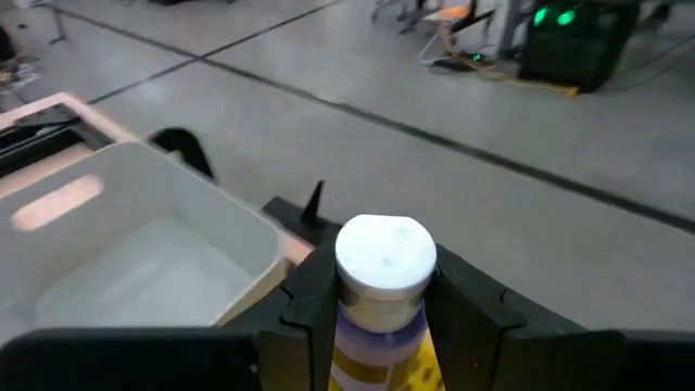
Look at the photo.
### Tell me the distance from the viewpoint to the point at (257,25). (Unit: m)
~3.36 m

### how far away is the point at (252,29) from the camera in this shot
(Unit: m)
~3.27 m

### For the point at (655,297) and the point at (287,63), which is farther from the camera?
the point at (287,63)

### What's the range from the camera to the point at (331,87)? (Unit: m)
~2.36 m

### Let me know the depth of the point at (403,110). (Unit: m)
~2.12 m

